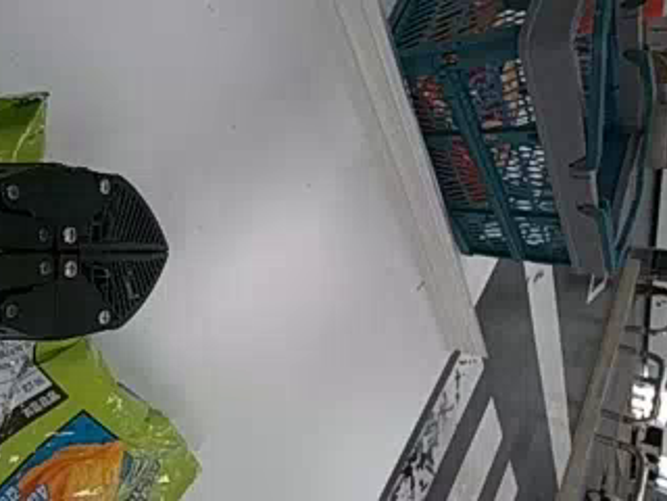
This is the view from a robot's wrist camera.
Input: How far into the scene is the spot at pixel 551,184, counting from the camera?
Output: About 0.394 metres.
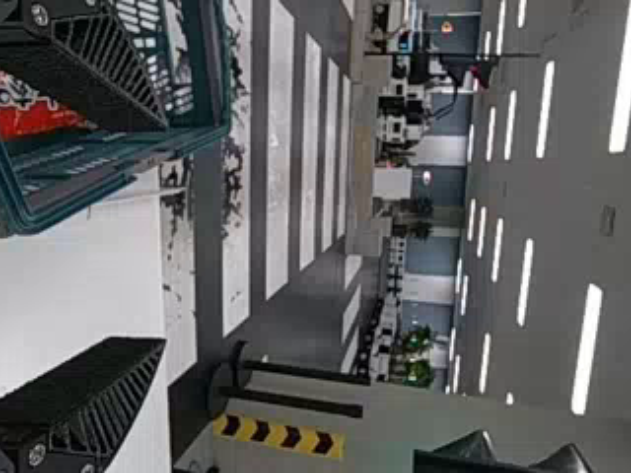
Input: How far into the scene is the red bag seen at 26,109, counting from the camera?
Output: About 0.371 metres.
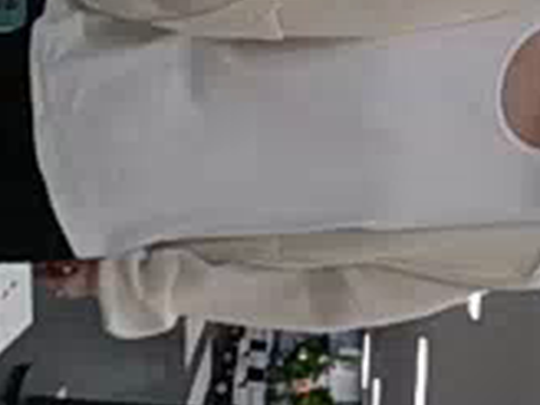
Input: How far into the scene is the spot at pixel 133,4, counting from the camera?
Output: About 0.749 metres.
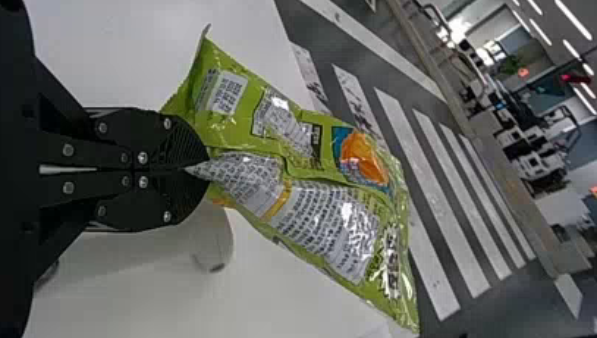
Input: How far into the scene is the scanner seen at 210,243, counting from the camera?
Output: About 0.359 metres.
